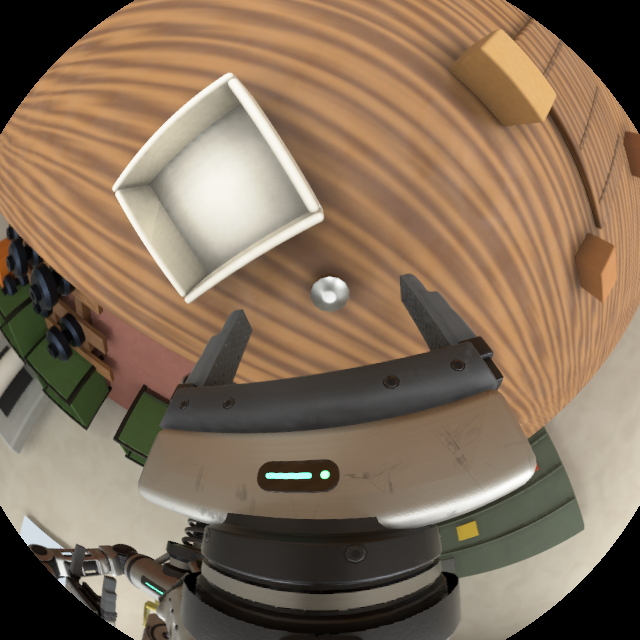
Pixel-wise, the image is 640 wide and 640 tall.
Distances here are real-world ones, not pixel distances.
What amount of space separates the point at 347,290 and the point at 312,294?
0.03m

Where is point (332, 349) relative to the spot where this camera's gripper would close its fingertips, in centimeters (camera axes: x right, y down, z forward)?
(1.1, 4.0, 6.4)

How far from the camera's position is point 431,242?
157 mm

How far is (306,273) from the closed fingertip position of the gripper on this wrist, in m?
0.04

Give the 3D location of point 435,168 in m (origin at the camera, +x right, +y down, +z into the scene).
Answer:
(0.086, -0.113, 0.123)

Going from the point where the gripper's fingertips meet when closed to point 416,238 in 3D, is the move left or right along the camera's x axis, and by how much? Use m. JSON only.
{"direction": "right", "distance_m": 0.075}

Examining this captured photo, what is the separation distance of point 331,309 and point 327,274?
0.03 metres

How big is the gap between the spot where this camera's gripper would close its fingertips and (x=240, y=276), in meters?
0.07

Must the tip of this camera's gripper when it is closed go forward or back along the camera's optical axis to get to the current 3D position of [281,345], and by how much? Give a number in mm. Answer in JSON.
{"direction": "forward", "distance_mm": 62}

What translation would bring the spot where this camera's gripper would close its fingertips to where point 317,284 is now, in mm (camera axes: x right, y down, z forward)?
(-3, -15, 11)

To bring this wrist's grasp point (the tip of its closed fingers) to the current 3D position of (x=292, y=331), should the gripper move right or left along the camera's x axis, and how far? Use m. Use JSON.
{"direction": "left", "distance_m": 0.026}

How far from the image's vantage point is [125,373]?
148.9 centimetres

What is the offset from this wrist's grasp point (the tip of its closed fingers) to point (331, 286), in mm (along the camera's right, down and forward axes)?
(8, -13, 9)

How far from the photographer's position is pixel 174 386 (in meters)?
1.52

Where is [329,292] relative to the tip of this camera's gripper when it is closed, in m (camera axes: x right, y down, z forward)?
(0.006, -0.009, 0.011)

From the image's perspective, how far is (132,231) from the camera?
5.67 inches

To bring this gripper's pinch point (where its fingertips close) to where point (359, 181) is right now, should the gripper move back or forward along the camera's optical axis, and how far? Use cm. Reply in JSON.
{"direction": "back", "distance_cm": 1.8}

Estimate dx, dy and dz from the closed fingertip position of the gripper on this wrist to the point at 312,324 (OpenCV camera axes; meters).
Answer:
(-0.008, 0.015, 0.048)

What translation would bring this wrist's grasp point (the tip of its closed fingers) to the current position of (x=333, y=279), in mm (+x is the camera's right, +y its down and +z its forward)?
(9, -19, 8)

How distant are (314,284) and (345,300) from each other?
1.06 inches
